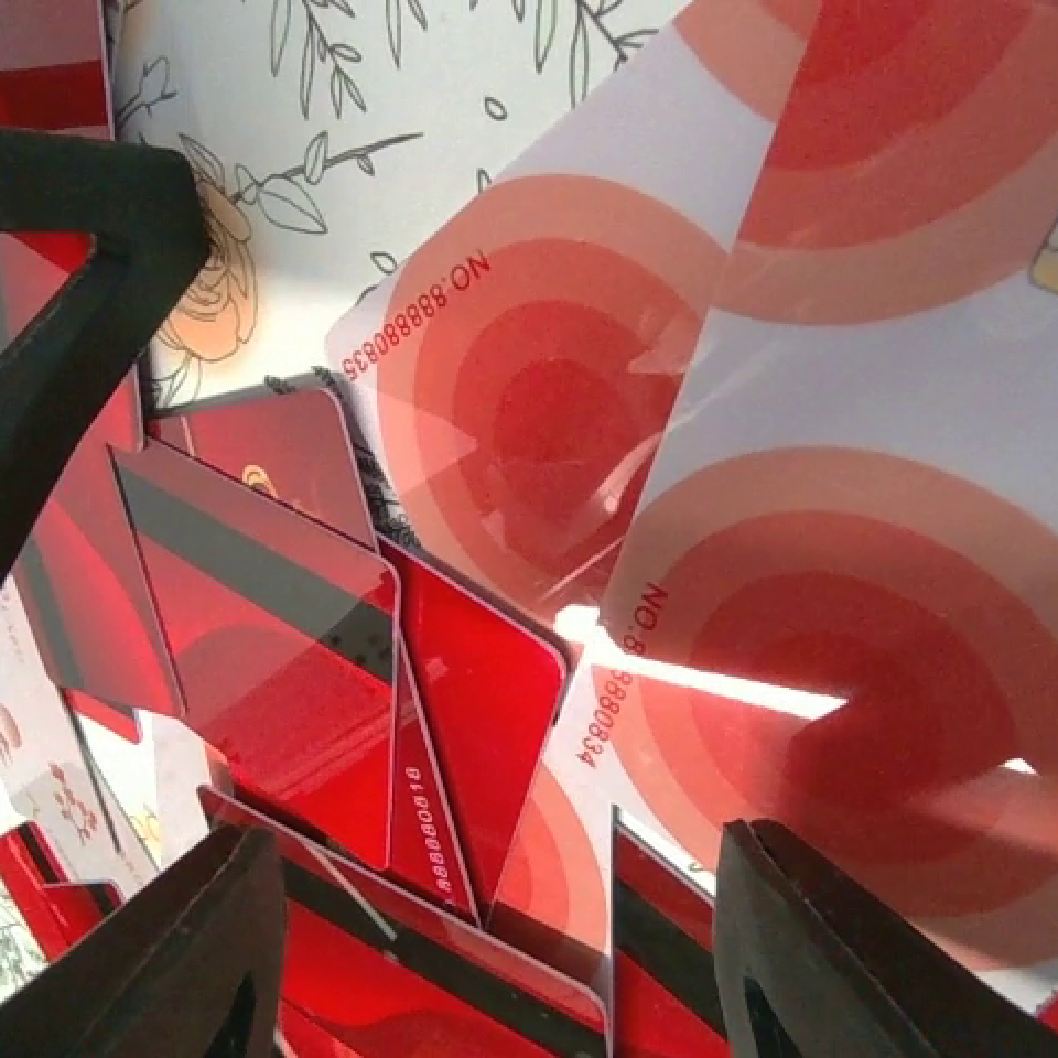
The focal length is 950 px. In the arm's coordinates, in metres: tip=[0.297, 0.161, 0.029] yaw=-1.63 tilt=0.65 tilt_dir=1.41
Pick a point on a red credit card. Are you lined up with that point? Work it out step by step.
Red credit card: pixel (490, 666)
Spot straight below the gripper: (620, 772)
Error right in the image ≈ -0.019 m
Error up in the image ≈ 0.008 m
Image right, in the arm's axes = (cos(yaw), sin(yaw)) = (cos(-1.63), sin(-1.63)) = (-0.059, -0.998)
Image up, in the arm's axes = (-sin(yaw), cos(yaw)) = (0.998, -0.059)
Move = error right × image right + error up × image up = -0.019 × (-0.059, -0.998) + 0.008 × (0.998, -0.059) = (0.009, 0.018) m
Target = tip + move = (0.297, 0.161) + (0.009, 0.018) = (0.306, 0.179) m
Distance to move = √(0.009² + 0.018²) = 0.02012 m
Lined up (within 0.02 m)? 0.02012 ≥ 0.02, so no
